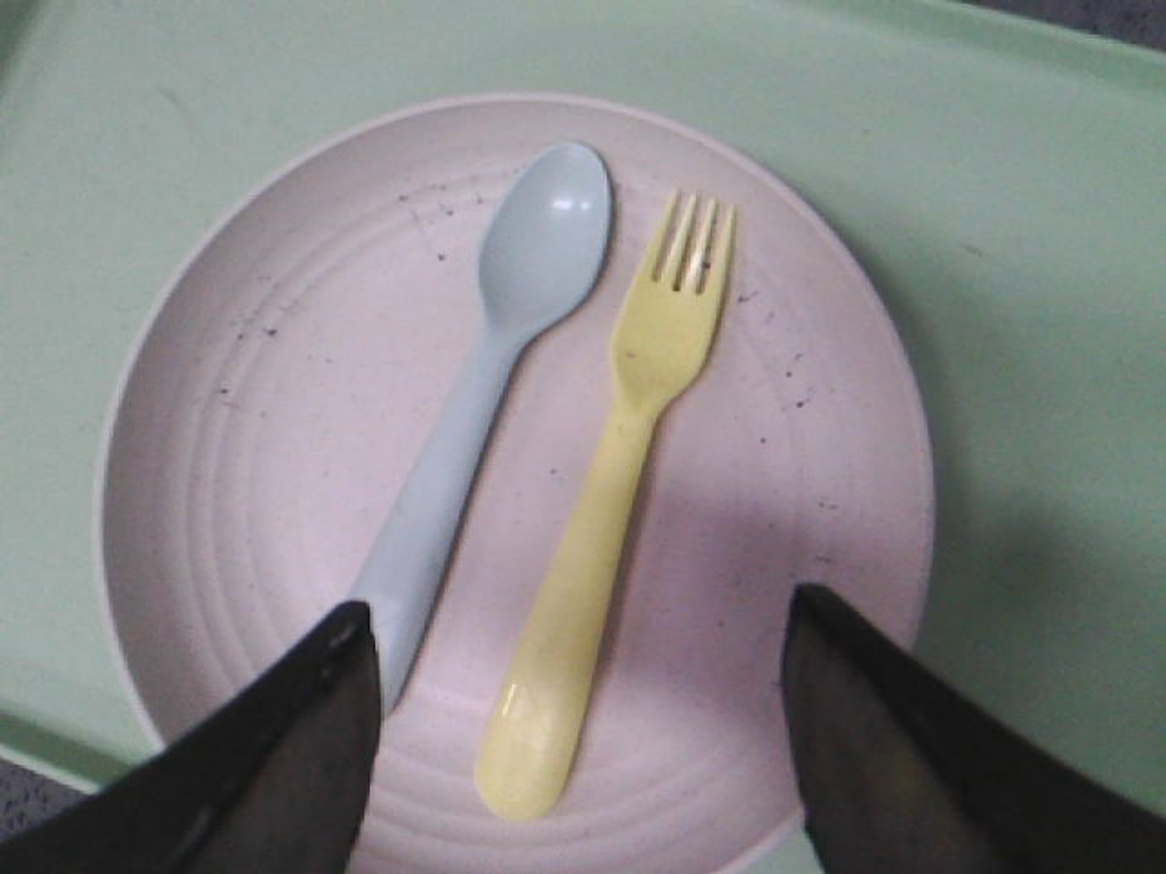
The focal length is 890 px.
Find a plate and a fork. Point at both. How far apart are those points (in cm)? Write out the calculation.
Plate: at (297, 355), depth ≈ 24.3 cm
Fork: at (669, 317), depth ≈ 23.4 cm
Difference in the image plane ≈ 10.0 cm
Depth difference = 24.3 − 23.4 = 0.9 cm
Total distance = √(difference in the image plane² + depth difference²) = √(10.0² + 0.9²) = 10.0 cm
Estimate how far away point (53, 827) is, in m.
0.068
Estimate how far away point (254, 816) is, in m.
0.073
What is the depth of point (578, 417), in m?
0.235
